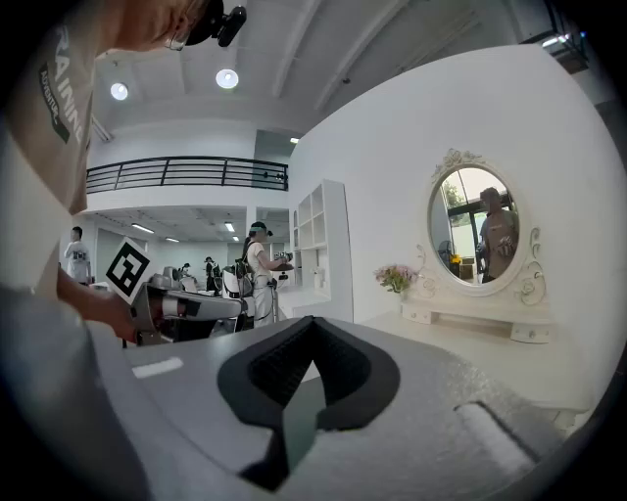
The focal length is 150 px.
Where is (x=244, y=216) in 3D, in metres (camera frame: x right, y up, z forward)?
(-1.684, 0.742, 3.351)

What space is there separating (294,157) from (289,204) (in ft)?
3.29

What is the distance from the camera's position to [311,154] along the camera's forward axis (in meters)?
2.10

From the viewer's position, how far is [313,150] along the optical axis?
2009 millimetres

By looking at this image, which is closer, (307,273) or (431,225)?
(431,225)

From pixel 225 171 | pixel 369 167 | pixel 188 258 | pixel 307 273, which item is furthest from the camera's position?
pixel 188 258

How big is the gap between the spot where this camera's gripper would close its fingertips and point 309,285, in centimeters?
173.3

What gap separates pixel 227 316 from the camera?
0.560ft

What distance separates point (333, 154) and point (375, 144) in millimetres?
660

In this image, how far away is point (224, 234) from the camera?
430.5cm

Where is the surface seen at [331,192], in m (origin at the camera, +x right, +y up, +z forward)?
(0.165, 0.523, 1.349)

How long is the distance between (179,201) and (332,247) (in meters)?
2.95

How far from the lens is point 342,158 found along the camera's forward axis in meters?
1.42

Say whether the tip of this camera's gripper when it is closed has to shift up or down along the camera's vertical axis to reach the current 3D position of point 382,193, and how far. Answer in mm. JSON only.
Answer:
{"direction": "up", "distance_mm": 455}

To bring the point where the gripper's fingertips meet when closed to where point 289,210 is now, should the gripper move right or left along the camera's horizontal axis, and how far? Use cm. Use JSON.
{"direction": "left", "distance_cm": 51.1}

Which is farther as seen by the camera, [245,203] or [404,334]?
[245,203]

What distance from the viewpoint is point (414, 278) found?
76.2 centimetres

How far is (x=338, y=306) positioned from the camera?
1269 mm

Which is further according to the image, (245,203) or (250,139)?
(250,139)

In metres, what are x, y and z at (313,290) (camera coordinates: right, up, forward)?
(-0.013, -0.490, 1.656)

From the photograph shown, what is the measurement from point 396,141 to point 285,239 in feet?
15.16

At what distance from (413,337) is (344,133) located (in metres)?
1.84

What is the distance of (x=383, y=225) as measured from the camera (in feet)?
3.34

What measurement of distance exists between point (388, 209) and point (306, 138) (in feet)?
7.27

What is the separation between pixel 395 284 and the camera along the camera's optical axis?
2.745ft

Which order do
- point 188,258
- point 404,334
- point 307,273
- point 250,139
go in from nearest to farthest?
point 404,334, point 307,273, point 250,139, point 188,258

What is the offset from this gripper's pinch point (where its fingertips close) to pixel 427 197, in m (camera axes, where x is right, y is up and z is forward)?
(0.629, 0.329, 0.567)
